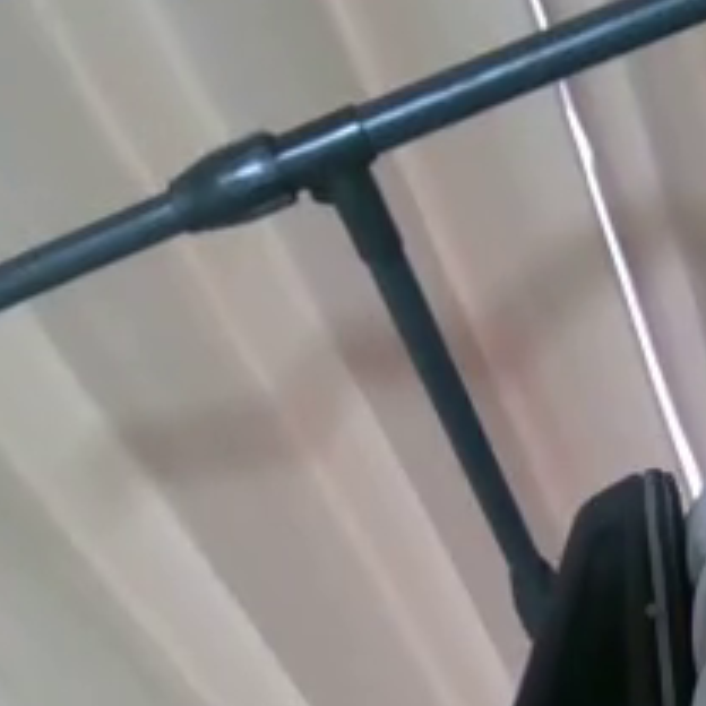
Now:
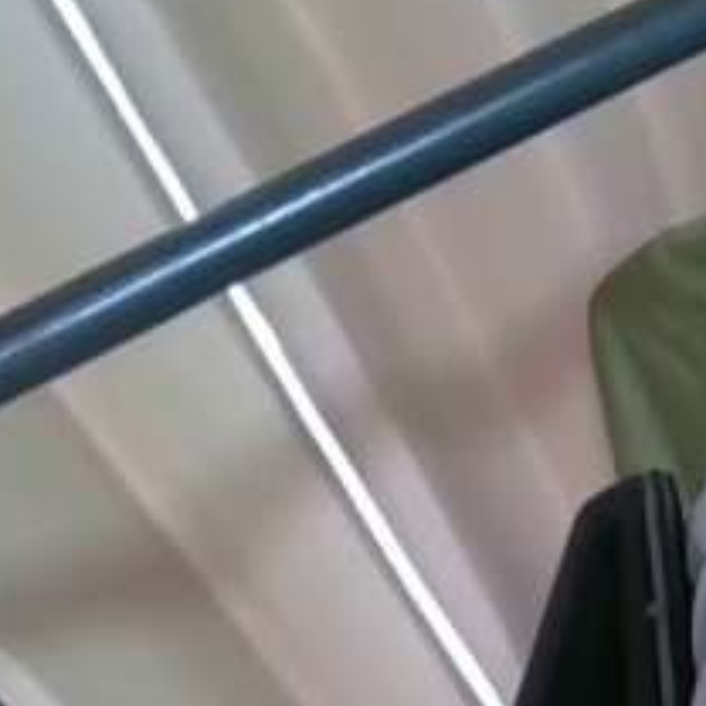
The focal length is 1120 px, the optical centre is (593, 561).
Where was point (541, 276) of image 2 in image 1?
out of view
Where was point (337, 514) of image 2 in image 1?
[617, 311]
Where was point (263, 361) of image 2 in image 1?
[583, 171]
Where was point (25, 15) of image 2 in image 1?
out of view
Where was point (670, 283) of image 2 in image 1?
out of view
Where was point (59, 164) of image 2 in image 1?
out of view
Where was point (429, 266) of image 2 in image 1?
out of view
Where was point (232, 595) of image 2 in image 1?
[511, 382]
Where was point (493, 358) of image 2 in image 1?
out of view
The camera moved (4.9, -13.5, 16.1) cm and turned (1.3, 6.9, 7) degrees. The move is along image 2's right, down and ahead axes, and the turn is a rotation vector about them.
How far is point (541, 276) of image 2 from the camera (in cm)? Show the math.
Match in image 1: out of view, so can't triangulate
Depth by eye ~ 66.2 cm
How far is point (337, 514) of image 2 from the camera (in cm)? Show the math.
Match in image 1: (617, 311)
Lens distortion: small
With the camera's turn undone = (617, 311) rotated by (-1.3, -6.9, -7) degrees = (453, 343)
Shift in y = 343 - 514 = -171 px
Pixels from centre = 343 - 561 = -218 px
Depth = (focal length * move down - pixels from centre * move ahead) / shift = (1120 * (-13.5) - (-218) * 16.1) / (-171) = (-15120 - (-3509.8)) / (-171) = -11610.2 / (-171) = 67.9 cm
